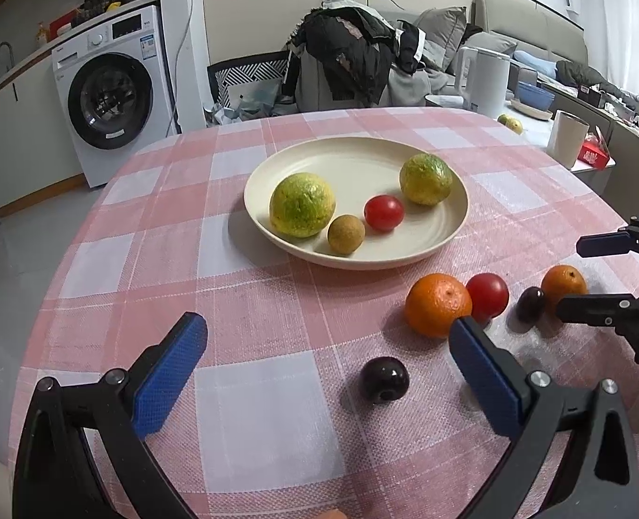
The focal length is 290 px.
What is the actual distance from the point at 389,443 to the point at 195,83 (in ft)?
4.66

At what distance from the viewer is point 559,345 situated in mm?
144

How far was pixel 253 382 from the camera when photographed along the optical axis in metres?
0.15

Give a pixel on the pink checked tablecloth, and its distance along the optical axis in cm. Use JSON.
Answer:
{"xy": [260, 294], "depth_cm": 19.4}

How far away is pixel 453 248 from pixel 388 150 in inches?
5.66

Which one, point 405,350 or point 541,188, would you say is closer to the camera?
point 405,350

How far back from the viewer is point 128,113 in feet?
3.37

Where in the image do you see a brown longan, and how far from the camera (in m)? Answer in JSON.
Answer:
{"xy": [346, 234], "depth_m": 0.196}

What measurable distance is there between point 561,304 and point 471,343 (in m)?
0.10

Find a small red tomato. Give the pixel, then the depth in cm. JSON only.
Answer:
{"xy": [383, 213], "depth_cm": 21.2}

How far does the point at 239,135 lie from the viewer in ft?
1.30

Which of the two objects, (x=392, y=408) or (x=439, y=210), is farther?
(x=439, y=210)

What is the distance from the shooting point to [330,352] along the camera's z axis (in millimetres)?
163

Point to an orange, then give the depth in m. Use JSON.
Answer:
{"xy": [438, 304], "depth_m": 0.147}

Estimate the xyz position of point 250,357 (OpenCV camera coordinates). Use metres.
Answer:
(-0.040, 0.058, 0.162)

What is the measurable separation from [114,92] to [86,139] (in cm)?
30.3

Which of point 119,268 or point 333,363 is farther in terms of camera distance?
point 119,268

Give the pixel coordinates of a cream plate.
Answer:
(453, 219)

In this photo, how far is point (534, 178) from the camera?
0.980 ft

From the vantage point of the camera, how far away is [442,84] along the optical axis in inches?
42.83

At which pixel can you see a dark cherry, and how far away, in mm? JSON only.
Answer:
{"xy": [383, 380], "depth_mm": 130}

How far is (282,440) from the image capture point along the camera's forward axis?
5.00 inches

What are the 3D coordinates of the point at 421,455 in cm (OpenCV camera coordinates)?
(5.0, 10.1, 11.6)
